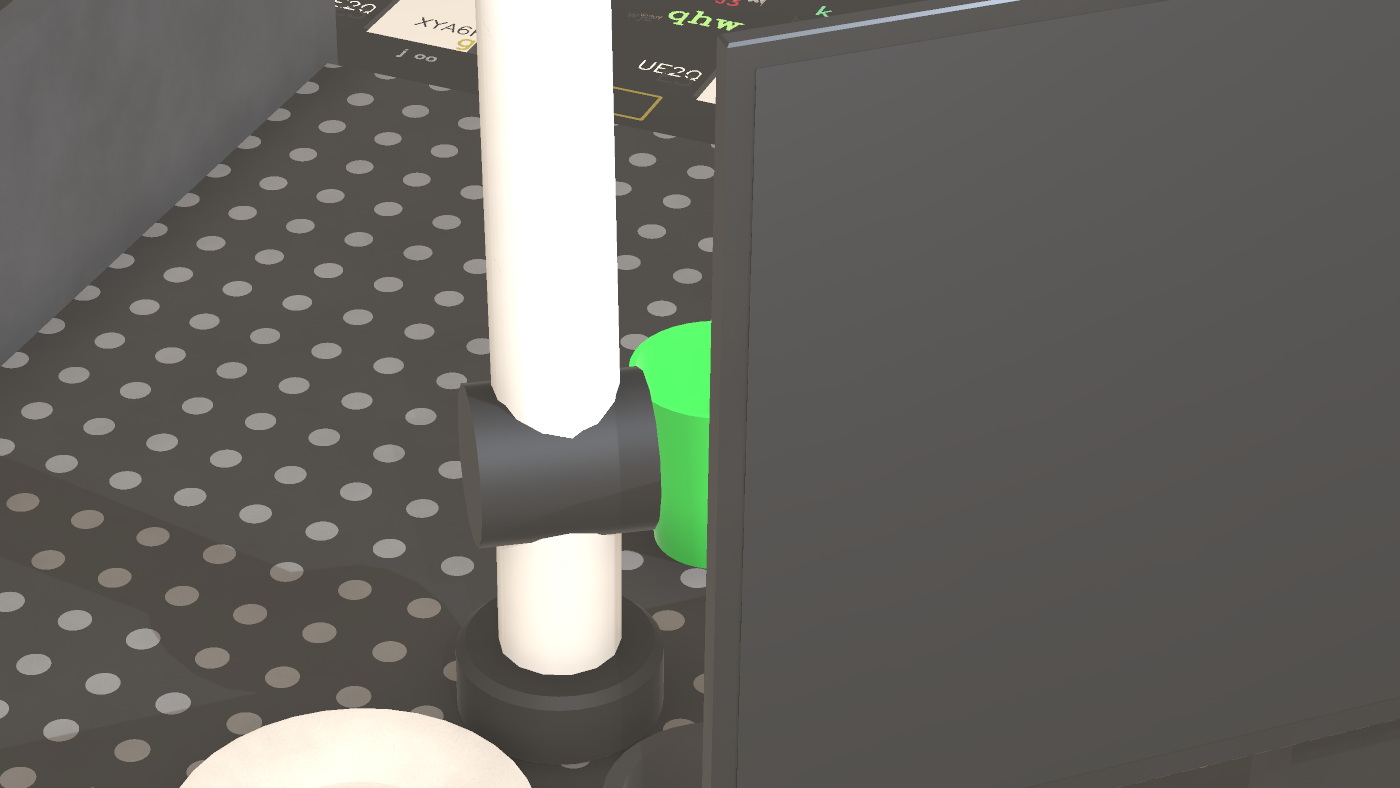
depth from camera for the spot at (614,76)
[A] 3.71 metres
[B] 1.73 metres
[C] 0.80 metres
A
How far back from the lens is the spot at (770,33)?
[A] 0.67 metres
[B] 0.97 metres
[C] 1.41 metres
B
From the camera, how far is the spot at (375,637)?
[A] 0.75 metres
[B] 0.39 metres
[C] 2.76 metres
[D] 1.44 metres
D
